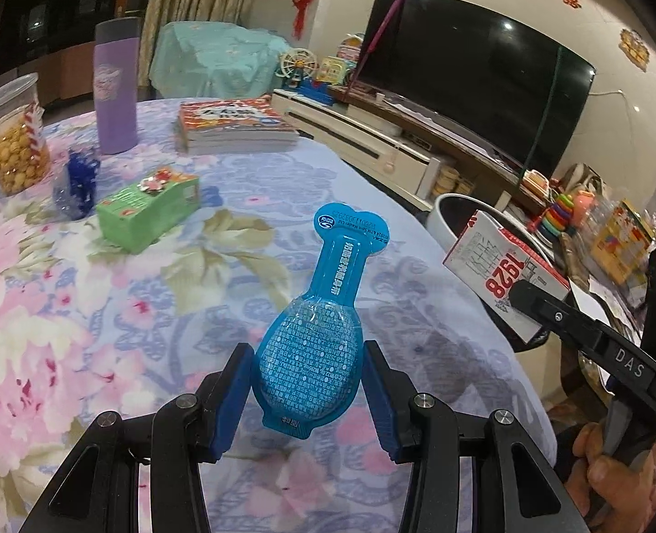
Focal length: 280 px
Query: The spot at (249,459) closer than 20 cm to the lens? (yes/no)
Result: yes
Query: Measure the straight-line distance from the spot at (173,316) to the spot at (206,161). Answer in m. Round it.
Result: 0.23
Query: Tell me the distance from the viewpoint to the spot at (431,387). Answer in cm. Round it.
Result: 17
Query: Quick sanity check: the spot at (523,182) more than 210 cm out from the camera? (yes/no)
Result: no
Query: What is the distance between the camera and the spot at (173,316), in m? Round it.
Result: 0.16
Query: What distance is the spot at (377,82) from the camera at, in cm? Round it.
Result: 132
